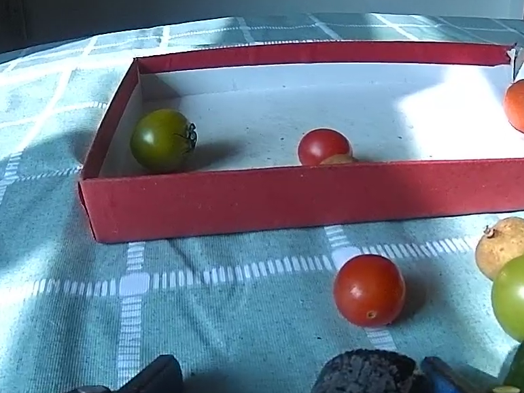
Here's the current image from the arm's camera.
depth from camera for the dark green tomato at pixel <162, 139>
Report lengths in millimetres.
Roughly 252 mm from the viewpoint.
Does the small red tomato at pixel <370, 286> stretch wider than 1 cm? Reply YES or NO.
YES
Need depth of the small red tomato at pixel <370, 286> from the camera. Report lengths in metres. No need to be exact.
It's about 0.18 m away.
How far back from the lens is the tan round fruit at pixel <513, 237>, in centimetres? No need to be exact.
About 19 cm from the camera.
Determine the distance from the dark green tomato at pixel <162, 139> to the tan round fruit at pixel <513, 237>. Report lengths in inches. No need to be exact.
About 7 in.
